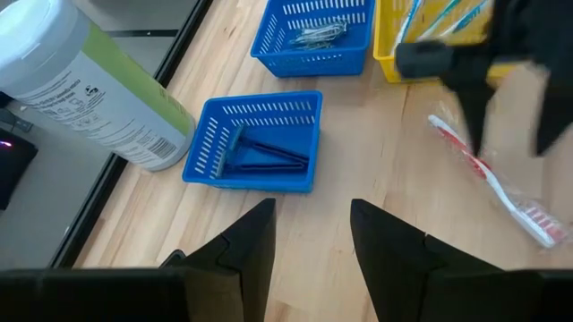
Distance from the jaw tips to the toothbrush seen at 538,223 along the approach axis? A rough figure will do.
Roughly 13 centimetres ahead of the tips.

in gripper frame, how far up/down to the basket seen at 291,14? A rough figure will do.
Go 12 centimetres up.

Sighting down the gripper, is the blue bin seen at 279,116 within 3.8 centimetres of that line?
Yep

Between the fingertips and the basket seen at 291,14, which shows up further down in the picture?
In the picture, the fingertips appear further down.

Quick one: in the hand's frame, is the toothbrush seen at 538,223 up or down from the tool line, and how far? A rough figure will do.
The gripper should go 8 centimetres down.

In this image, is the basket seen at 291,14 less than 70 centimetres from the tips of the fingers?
Yep

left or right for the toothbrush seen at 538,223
I'd say right.

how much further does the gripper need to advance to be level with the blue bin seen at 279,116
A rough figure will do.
27 centimetres.

